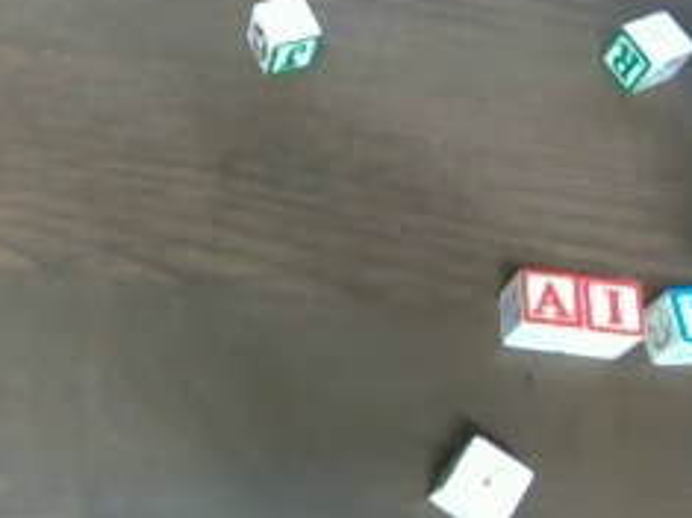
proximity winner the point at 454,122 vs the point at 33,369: The point at 33,369
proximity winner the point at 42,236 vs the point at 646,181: The point at 42,236
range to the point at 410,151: 56.2 cm
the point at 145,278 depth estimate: 49.1 cm
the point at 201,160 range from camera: 53.1 cm
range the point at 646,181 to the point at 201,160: 24.8 cm
